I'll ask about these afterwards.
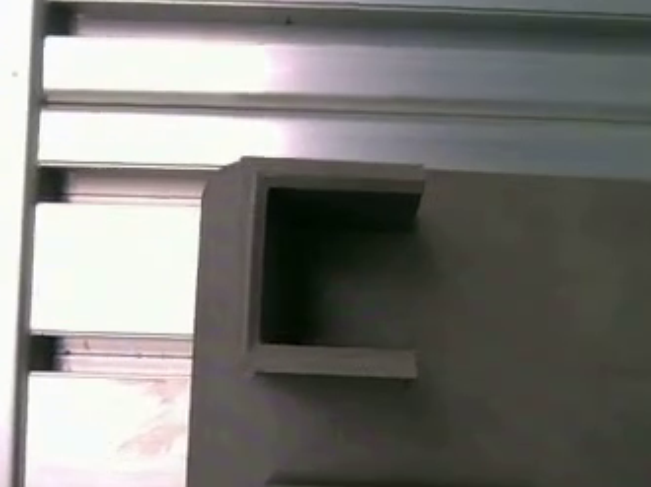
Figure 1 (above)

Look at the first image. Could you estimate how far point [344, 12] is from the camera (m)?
Its depth is about 0.194 m.
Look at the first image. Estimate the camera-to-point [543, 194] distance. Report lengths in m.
Point [543, 194] sits about 0.180 m away.
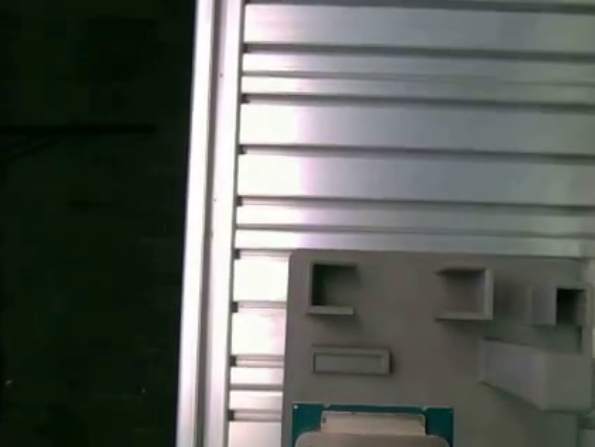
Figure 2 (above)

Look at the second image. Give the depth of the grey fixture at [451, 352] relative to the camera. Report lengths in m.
Maybe 0.397 m.
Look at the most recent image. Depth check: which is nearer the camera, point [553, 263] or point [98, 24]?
Point [553, 263], I think.
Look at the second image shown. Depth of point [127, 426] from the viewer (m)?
Approximately 1.222 m.
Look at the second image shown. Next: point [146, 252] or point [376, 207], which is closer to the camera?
Point [376, 207] is closest.
